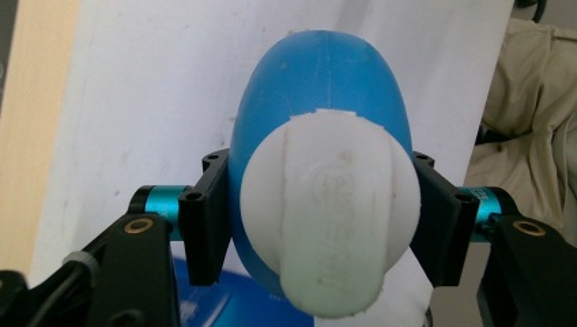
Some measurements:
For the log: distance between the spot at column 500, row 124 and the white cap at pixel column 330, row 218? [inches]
About 23.3 inches apart.
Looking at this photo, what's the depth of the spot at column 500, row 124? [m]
I'd say 0.516 metres.
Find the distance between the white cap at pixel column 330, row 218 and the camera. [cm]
It's about 5.6 centimetres away.
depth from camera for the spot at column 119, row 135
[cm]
Roughly 36.4 centimetres.
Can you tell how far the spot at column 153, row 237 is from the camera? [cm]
It's about 6.7 centimetres away.
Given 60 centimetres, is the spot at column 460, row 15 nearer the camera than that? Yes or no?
yes
